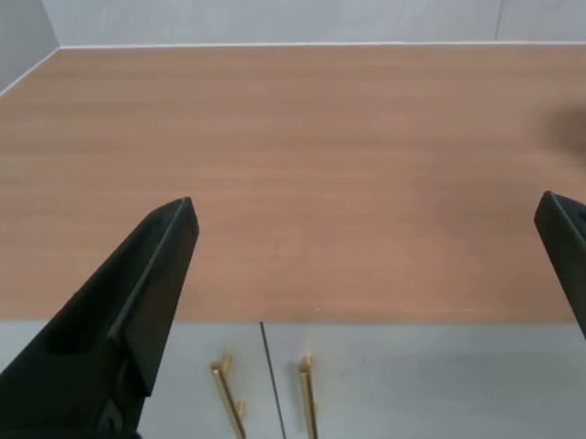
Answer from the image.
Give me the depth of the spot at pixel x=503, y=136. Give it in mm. 567 millimetres
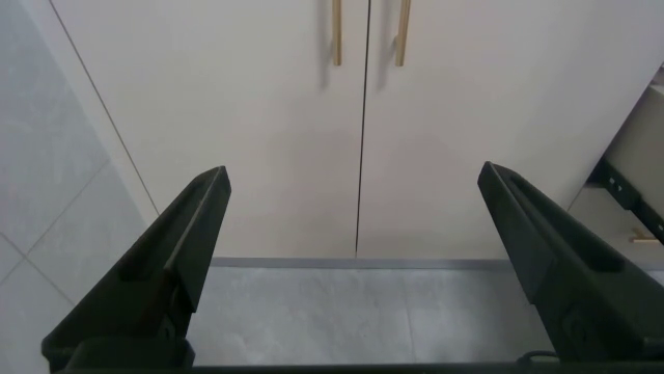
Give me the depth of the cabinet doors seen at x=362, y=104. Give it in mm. 521 millimetres
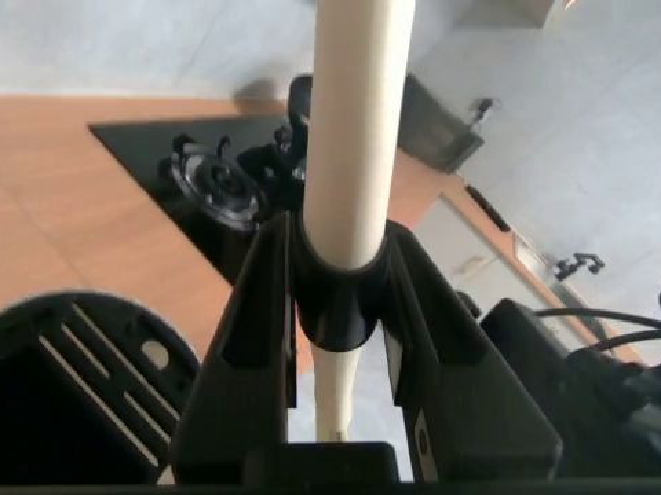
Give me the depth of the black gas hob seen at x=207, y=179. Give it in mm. 687 millimetres
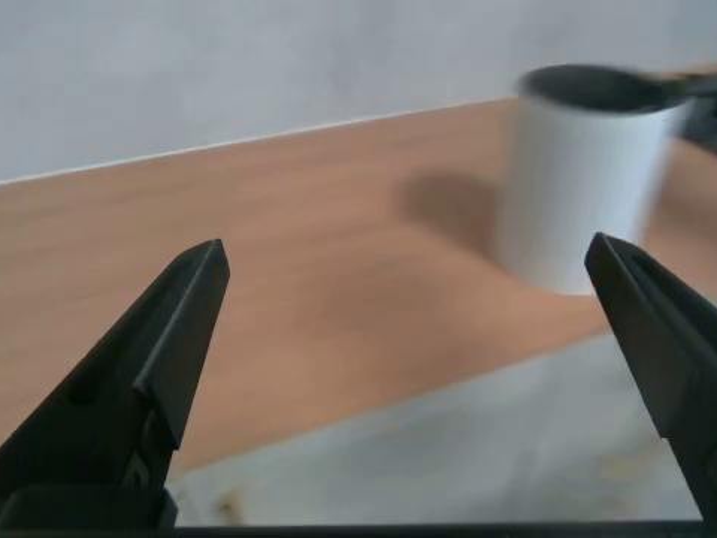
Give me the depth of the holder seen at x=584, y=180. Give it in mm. 445 millimetres
